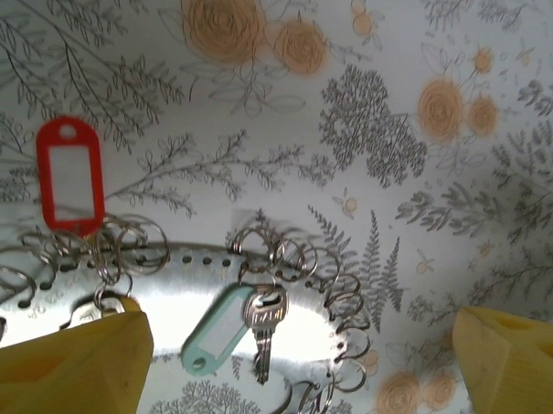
In standard image coordinates, is the x value of the red tag at (69, 171) greater than half the image width?
No
As the camera sees it, on which side, right or left, is the red tag at (69, 171) free to be touched without a sideways swipe also catching the teal tag at (211, 334)?
Left
